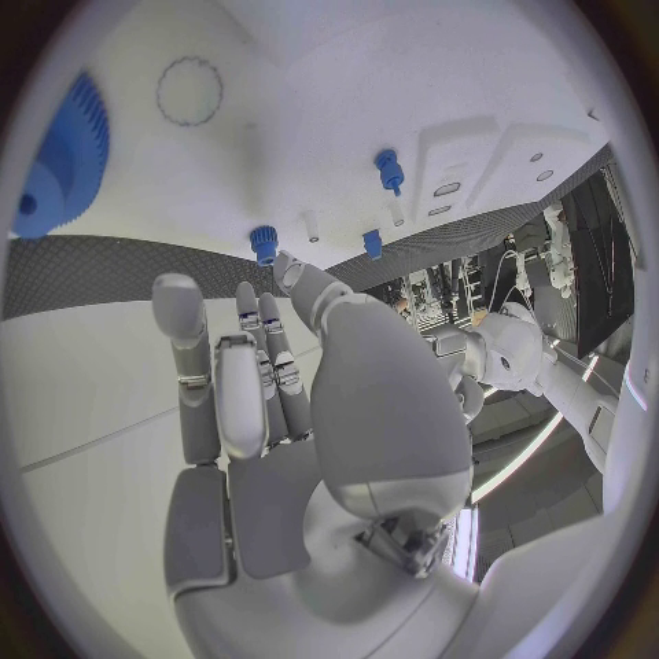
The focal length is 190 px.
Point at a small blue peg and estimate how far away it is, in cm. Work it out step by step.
Location: (264, 243)
Edge pixels: (251, 245), (278, 245)
Span in the image = 278 − 251 = 27 px
Actual span ≈ 2.1 cm
Depth = focal length × actual span ÷ span in the image = 190 × 2.1 ÷ 27 = 14.8 cm
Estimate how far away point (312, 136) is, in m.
0.07
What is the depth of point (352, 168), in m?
0.10
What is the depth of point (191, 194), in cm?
7.7
